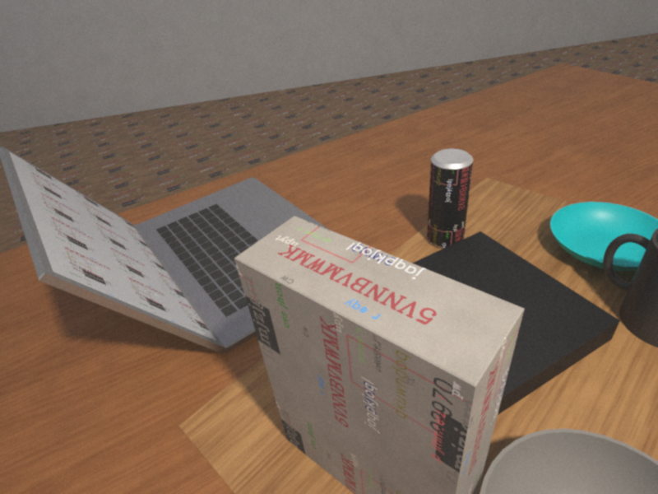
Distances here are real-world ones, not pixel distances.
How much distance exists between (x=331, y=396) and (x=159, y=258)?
17.70 inches

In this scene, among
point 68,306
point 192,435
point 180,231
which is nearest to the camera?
point 192,435

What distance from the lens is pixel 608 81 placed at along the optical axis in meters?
1.088

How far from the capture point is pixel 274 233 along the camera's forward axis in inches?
11.79

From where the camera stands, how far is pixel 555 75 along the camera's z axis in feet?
3.810

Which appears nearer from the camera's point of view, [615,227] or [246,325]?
[246,325]

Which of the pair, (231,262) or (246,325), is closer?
(246,325)

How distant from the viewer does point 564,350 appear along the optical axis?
43.5cm

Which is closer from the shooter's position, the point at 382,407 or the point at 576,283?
the point at 382,407

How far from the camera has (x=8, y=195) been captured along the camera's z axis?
2275mm

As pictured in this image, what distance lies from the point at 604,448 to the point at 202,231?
0.585 meters

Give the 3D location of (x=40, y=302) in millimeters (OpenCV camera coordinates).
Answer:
(-412, 79, 621)

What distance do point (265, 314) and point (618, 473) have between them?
302 millimetres

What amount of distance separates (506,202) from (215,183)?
21.16 inches

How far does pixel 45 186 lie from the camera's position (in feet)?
1.838

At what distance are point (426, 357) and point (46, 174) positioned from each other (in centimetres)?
62.2

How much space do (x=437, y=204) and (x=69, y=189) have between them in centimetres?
52.6

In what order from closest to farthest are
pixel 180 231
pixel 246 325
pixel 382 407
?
1. pixel 382 407
2. pixel 246 325
3. pixel 180 231

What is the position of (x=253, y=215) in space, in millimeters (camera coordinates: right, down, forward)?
(-126, -53, 729)

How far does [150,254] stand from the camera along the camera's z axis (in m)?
0.638

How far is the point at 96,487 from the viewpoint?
404mm

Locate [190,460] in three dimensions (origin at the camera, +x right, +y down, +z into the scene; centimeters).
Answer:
(-13.3, 20.4, 41.6)

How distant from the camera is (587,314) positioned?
1.536ft
